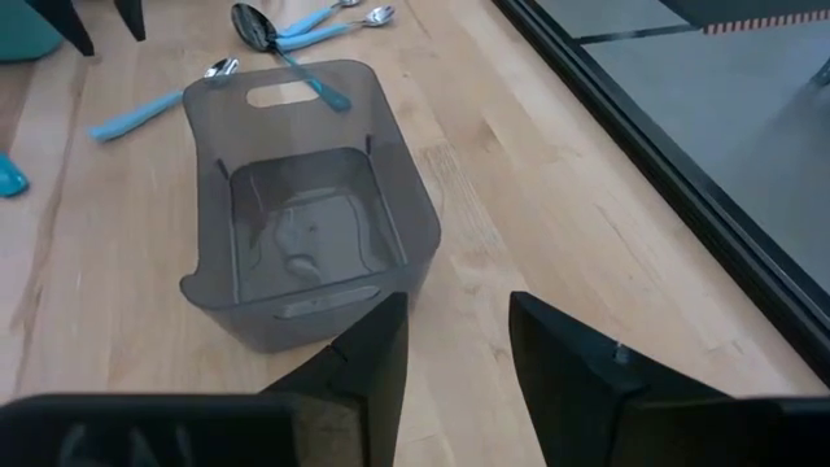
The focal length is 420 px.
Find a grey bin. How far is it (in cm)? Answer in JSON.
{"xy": [320, 228], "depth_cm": 32.9}
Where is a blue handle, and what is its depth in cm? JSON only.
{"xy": [125, 122], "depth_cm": 37.6}
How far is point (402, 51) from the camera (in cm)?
48.1
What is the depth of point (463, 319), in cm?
29.3
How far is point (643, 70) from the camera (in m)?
2.058
